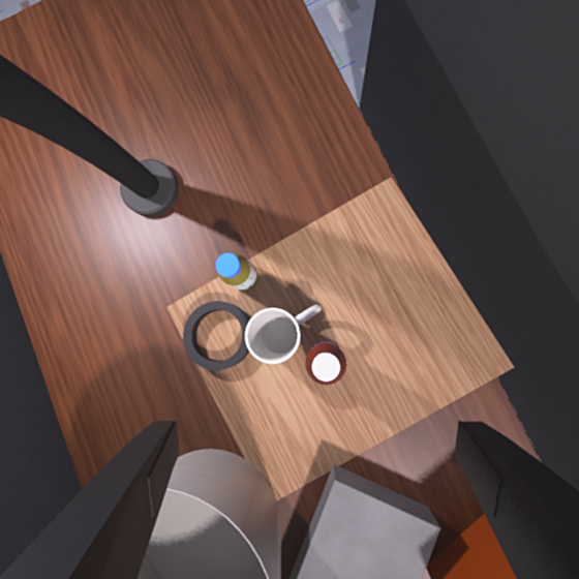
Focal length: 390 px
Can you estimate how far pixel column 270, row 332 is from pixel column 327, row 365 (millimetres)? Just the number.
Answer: 174
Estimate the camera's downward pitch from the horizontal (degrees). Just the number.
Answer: 82
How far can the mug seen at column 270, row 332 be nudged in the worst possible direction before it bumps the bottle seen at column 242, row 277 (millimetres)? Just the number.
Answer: 49
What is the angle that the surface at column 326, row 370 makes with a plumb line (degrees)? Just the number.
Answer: 90
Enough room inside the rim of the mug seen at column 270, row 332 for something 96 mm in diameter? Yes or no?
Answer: no
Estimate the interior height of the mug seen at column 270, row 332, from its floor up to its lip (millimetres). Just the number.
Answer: 82
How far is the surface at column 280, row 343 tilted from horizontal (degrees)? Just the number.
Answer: 0
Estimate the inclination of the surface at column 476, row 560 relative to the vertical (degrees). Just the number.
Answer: 0
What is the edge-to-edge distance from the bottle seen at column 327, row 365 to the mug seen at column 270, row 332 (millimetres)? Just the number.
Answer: 16
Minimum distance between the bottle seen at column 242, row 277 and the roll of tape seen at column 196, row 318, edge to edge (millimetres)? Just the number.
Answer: 24
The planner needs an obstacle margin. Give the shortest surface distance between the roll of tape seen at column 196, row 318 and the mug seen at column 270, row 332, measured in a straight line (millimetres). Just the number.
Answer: 8
